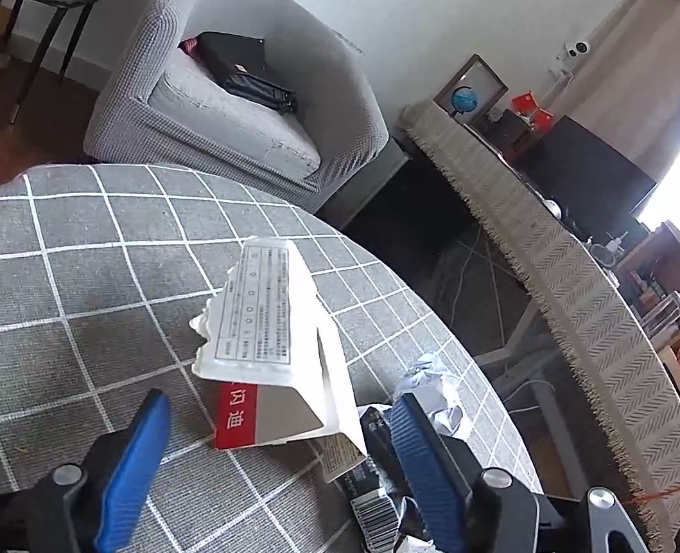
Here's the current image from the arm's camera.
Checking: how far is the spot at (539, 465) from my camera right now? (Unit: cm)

Its depth is about 94 centimetres.

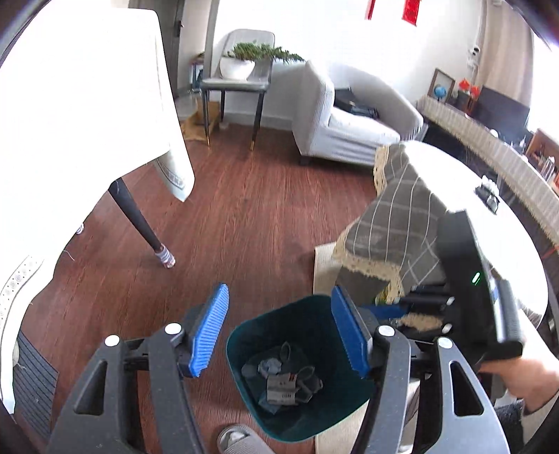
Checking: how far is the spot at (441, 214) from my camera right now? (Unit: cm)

Its depth is about 22 centimetres.

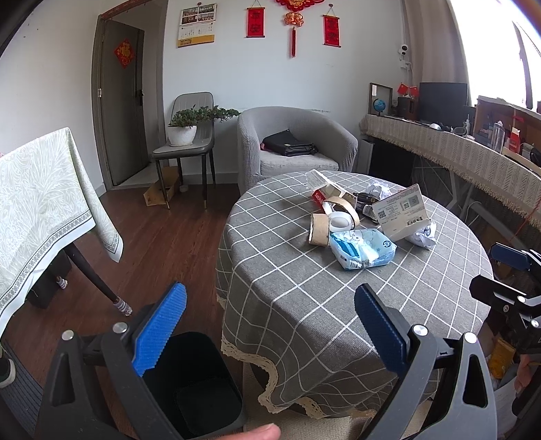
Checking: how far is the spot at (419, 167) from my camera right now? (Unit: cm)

Its depth is about 144 centimetres.

